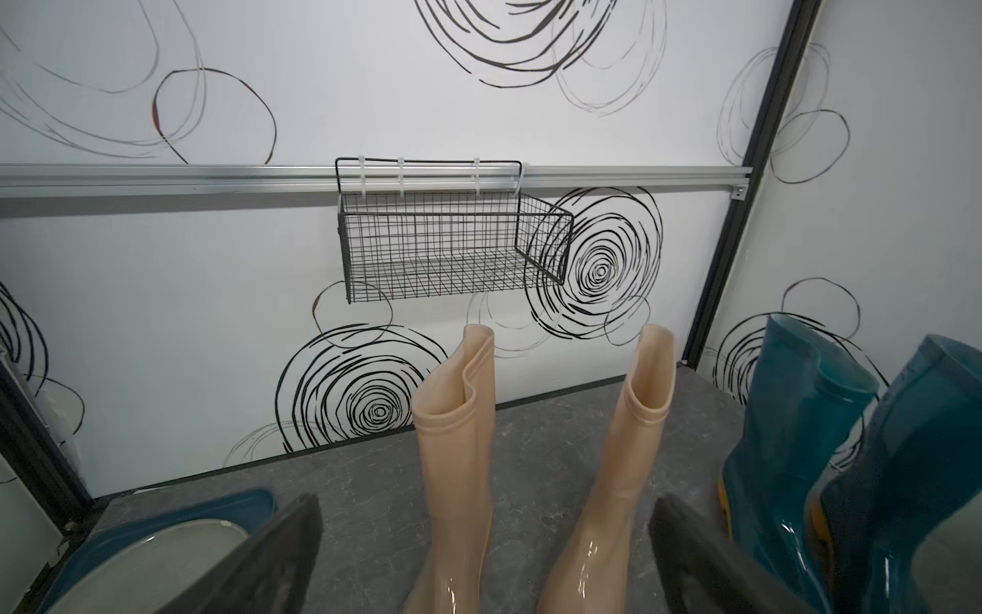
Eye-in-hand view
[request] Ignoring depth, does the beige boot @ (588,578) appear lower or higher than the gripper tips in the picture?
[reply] Lower.
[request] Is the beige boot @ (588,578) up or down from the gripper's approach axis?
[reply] Down.
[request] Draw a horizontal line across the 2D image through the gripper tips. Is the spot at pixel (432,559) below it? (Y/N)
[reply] Y.
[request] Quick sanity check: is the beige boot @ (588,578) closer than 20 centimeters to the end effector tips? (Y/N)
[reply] N.
